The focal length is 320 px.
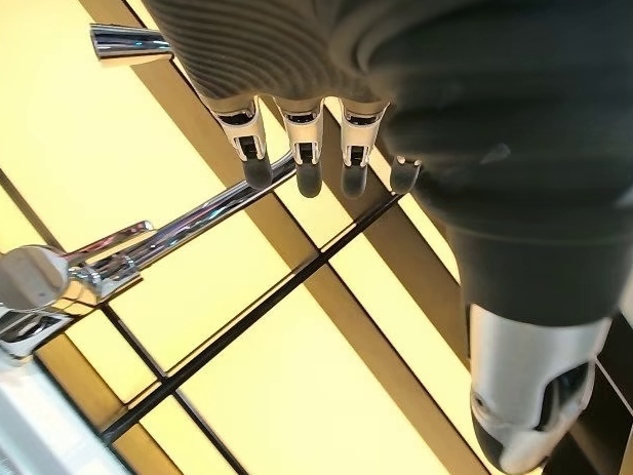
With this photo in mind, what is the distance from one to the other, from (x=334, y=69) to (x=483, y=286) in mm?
67

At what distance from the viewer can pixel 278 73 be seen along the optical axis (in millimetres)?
82

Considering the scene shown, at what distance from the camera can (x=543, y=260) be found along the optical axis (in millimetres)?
71

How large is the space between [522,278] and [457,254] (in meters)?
0.017

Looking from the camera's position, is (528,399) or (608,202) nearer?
(608,202)

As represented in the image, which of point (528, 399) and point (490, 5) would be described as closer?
point (490, 5)

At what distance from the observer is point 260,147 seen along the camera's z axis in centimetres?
16.2

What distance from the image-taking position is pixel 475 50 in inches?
2.14

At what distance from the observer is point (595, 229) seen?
63mm

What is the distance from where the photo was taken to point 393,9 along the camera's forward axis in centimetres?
5.5

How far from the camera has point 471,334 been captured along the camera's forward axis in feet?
0.342

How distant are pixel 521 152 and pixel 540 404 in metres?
0.091

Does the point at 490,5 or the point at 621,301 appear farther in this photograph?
the point at 621,301

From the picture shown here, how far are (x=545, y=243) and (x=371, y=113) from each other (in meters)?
0.090

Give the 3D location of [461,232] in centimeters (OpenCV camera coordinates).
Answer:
(3.6, -0.1, 7.9)

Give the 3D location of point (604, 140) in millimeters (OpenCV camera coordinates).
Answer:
(50, -17, 56)

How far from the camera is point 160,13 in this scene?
7.5 cm

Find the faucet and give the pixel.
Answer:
(141,245)
